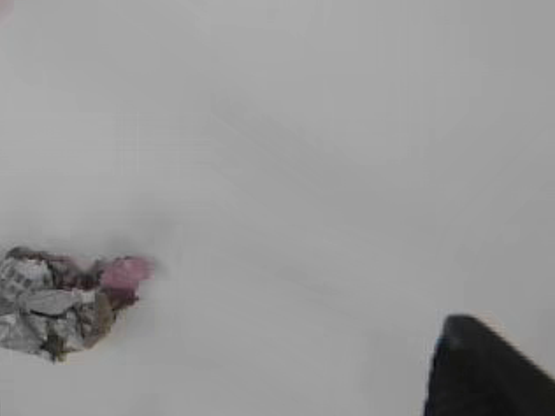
<question>Quick one: depth of the point at (534, 200)? Reply in plain English.</question>
<answer>The distance between the lens and the point at (534, 200) is 30.6 centimeters.</answer>
<question>What's the camera depth reading for the crumpled paper seen at (44, 295)? Reply in plain English.</question>
<answer>From where the picture was taken, the crumpled paper seen at (44, 295) is about 28.4 centimeters away.</answer>
<question>Looking at this photo, what's the depth of the point at (120, 125)? Reply in plain English.</question>
<answer>The depth of the point at (120, 125) is 29.8 centimeters.</answer>
<question>How much is the distance from the point at (383, 165) to the crumpled paper seen at (44, 295)? Reply in plain English.</question>
<answer>The Euclidean distance from the point at (383, 165) to the crumpled paper seen at (44, 295) measures 12.4 centimeters.</answer>
<question>Guess how far the point at (30, 311) is from the lens. Reply in plain English.</question>
<answer>The estimated depth of the point at (30, 311) from the camera is 28.1 centimeters.</answer>
<question>Quick one: depth of the point at (383, 165)? Reply in plain English.</question>
<answer>Measured from the camera, the point at (383, 165) is 30.3 centimeters away.</answer>
<question>distance from camera to the point at (336, 174)? Reply in plain English.</question>
<answer>The image puts the point at (336, 174) at a depth of 30.2 centimeters.</answer>
<question>Can you tell how far the point at (490, 272) is from the camera? Reply in plain English.</question>
<answer>The distance from the camera to the point at (490, 272) is 30.6 centimeters.</answer>
